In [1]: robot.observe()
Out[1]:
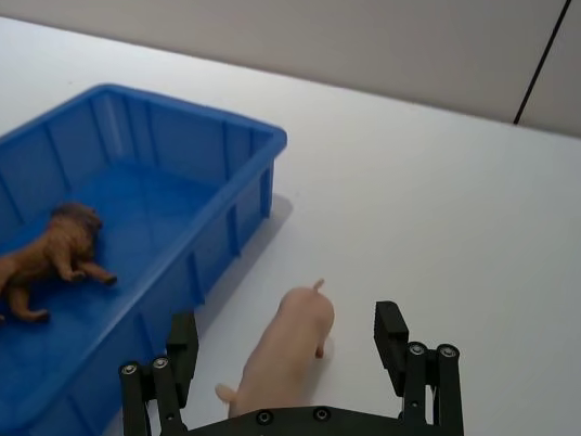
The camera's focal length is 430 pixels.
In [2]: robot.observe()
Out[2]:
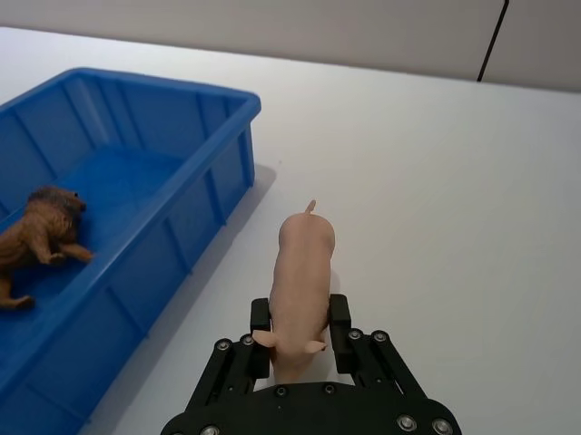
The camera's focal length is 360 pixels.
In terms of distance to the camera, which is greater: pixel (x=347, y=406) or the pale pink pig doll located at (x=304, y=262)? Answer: pale pink pig doll located at (x=304, y=262)
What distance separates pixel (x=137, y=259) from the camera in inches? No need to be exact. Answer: 7
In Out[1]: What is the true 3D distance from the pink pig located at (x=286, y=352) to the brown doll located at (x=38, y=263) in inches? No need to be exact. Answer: 7
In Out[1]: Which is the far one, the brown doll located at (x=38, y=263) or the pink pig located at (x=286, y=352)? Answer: brown doll
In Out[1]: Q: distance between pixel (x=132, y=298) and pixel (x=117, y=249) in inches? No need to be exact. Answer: 5
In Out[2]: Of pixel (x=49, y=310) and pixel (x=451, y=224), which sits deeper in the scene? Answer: pixel (x=451, y=224)
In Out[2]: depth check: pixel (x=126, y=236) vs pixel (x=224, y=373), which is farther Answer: pixel (x=126, y=236)
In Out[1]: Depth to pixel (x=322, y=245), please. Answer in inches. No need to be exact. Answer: 13
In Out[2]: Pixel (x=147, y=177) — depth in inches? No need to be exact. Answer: 12
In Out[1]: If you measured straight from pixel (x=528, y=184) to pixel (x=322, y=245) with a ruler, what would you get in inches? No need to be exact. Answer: 8
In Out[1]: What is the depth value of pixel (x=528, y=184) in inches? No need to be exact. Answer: 16
